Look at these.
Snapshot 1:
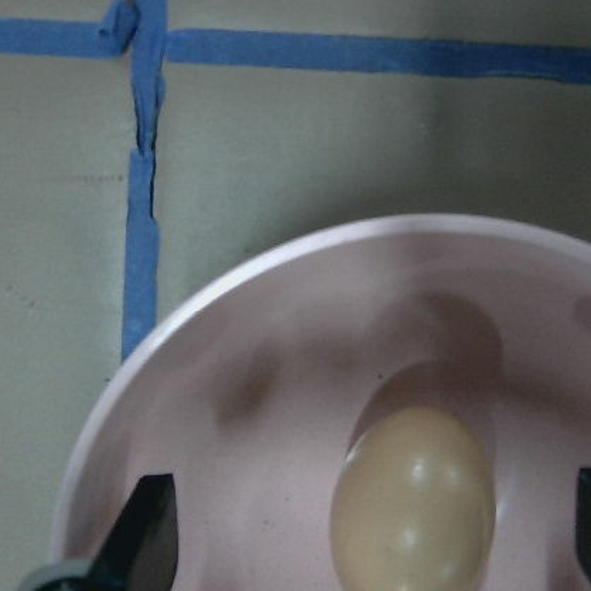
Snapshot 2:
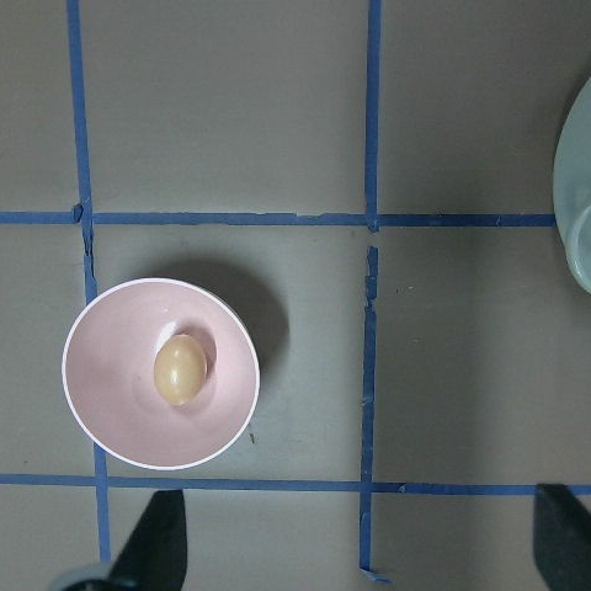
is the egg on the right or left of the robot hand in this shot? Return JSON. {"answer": "left"}
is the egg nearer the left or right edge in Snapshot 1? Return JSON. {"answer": "right"}
